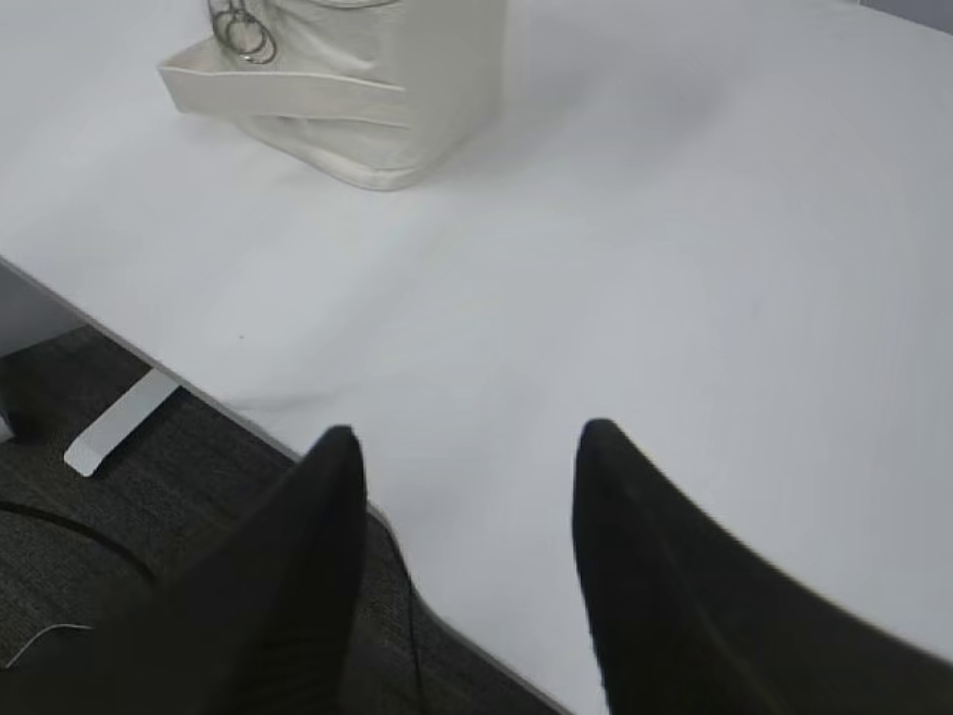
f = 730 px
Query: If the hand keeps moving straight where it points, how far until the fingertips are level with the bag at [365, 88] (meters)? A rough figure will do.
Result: 0.33 meters
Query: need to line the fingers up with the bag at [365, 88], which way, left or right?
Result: left
